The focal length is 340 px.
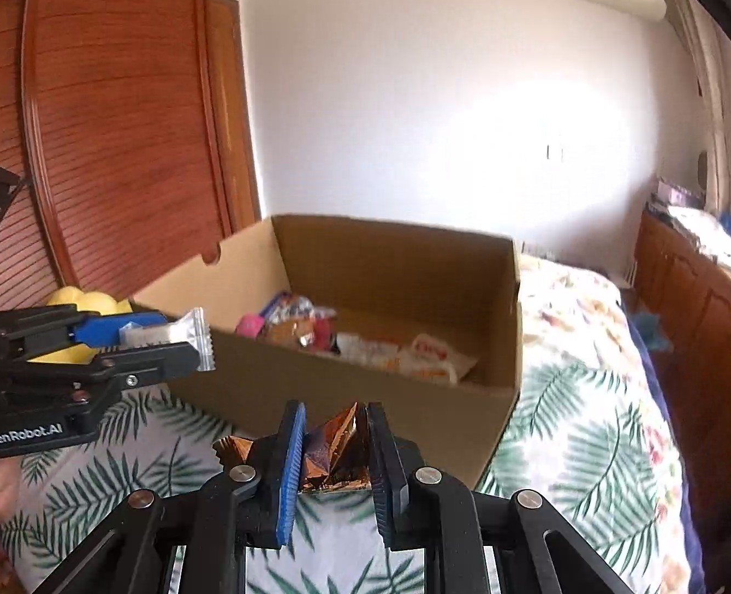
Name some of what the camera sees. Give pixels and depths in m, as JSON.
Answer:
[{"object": "palm-leaf bedspread", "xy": [586, 425], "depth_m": 0.258}, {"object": "crumpled brown foil wrapper", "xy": [337, 450], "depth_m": 0.103}]

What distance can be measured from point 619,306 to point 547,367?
0.916 metres

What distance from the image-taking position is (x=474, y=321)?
1.259 ft

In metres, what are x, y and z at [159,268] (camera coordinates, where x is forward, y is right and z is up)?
(0.952, -0.670, 0.106)

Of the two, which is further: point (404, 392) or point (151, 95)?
point (151, 95)

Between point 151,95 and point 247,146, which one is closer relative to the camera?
point 151,95

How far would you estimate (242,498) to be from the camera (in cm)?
6.5

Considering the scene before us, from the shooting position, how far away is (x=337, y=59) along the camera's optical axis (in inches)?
64.56

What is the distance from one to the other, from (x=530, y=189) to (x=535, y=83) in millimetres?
622

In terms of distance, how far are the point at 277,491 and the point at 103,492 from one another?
26.8 cm

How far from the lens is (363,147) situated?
6.218ft

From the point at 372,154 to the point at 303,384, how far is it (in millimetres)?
1935

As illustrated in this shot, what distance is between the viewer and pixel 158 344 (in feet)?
0.442

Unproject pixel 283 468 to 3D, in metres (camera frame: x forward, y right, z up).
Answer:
(0.076, -0.020, -0.043)

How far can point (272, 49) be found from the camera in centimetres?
168.5

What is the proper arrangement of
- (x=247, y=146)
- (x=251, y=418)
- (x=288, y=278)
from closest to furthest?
(x=251, y=418)
(x=288, y=278)
(x=247, y=146)

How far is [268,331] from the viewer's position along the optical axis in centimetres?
35.8

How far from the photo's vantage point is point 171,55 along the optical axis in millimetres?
778
